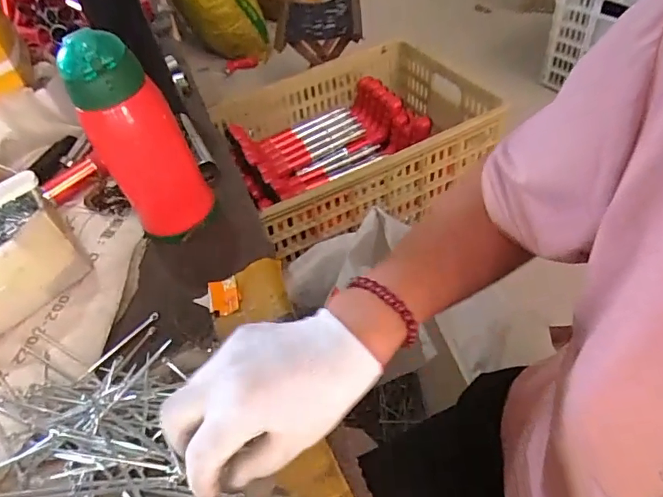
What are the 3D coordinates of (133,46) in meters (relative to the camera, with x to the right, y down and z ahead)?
(-0.250, -0.255, 0.596)

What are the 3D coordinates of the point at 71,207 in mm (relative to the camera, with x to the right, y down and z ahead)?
(-248, -39, 445)

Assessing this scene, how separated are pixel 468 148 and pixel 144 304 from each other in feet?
2.67

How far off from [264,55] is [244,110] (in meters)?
0.98

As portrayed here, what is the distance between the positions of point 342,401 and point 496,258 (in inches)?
6.93

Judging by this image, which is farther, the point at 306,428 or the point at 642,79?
the point at 306,428

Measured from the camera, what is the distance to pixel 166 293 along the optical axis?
1.488 ft

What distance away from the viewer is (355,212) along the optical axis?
3.332 ft

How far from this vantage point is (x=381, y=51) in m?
1.33

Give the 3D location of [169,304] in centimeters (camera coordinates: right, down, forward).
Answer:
(-15.4, 5.3, 44.9)

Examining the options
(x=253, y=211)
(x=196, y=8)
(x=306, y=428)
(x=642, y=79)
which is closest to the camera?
(x=642, y=79)

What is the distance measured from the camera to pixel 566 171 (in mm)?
301

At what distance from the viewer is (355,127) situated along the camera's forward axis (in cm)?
127.8

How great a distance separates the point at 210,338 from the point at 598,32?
149.1cm

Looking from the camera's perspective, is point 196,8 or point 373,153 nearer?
point 373,153

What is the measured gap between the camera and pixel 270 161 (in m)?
1.21

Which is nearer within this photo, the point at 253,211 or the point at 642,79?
the point at 642,79

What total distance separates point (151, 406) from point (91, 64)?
0.894ft

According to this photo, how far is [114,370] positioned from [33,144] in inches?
13.97

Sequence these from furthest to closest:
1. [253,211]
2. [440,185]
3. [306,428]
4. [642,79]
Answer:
[440,185] > [253,211] > [306,428] > [642,79]

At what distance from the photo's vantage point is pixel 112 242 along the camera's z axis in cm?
46.8

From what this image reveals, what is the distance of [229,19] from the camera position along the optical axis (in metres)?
1.98

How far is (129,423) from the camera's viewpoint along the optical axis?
0.36m
